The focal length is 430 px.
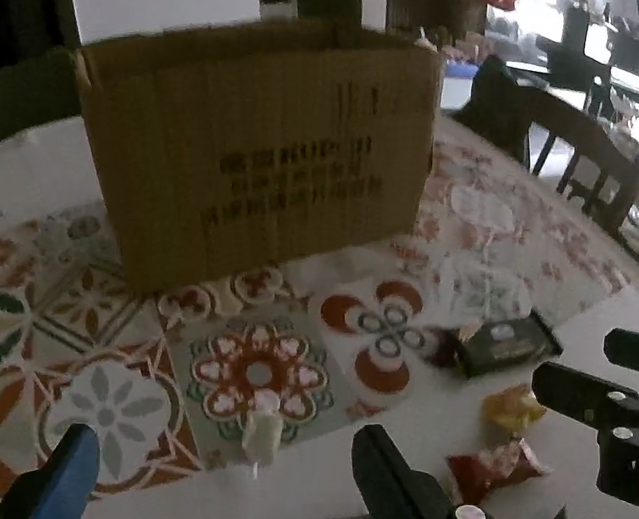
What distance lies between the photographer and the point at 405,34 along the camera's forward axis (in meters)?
2.361

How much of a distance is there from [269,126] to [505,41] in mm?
3192

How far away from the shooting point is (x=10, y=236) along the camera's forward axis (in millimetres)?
318

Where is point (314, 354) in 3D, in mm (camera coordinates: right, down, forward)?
(-2, 56, 248)

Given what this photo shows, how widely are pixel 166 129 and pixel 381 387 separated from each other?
7.19 inches

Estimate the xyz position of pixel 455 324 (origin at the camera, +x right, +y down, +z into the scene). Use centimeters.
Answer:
(9.3, 4.1, 27.9)

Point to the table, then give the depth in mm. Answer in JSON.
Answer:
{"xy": [592, 334], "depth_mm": 287}

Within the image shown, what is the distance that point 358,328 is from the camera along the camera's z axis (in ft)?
0.880

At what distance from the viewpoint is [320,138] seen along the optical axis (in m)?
0.254

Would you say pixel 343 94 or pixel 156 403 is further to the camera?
pixel 343 94

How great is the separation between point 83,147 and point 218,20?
3.301ft

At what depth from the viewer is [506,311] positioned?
29.5 centimetres

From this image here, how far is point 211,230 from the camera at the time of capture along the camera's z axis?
0.853 ft

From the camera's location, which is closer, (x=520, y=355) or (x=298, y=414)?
(x=298, y=414)

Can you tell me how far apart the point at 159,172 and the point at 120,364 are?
11.5 cm

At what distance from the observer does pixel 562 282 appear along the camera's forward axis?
331mm

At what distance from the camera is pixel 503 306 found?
29.9 centimetres

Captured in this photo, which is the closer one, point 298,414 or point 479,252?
point 298,414

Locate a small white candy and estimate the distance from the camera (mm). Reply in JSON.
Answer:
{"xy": [262, 438], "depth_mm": 195}
